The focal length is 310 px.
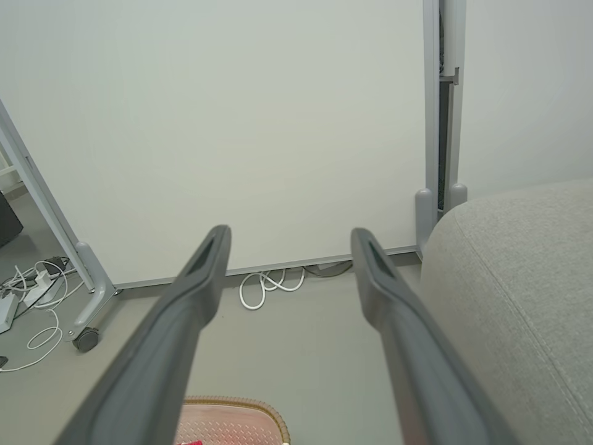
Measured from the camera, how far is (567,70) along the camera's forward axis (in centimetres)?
58.5

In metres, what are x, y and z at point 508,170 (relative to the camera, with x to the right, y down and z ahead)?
(0.497, -0.123, 0.699)

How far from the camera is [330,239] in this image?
818 millimetres

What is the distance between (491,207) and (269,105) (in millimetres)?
470

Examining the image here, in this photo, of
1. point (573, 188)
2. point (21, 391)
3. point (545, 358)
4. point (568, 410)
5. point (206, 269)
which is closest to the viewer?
point (206, 269)

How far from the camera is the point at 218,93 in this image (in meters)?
0.645

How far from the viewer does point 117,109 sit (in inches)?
26.38

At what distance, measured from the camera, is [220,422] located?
468 millimetres

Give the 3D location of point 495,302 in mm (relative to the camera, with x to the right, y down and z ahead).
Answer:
(200, 81, 303)

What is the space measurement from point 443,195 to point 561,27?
1.300 ft

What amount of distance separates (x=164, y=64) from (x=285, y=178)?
1.167 feet

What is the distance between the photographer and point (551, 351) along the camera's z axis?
0.234 metres

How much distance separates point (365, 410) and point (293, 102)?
0.628m

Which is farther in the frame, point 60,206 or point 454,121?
point 60,206

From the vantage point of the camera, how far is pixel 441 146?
69.1 centimetres

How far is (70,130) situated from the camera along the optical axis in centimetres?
70.0

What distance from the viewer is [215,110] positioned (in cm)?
66.4

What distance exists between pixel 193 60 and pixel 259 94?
151 mm

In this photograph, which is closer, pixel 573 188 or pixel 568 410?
pixel 568 410

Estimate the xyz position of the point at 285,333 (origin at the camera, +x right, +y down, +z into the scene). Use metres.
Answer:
(-0.028, 0.273, 0.744)

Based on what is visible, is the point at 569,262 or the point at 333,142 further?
the point at 333,142

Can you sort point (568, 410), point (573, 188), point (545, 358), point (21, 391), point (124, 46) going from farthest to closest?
point (21, 391) → point (124, 46) → point (573, 188) → point (545, 358) → point (568, 410)

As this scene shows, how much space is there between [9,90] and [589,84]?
127.5cm
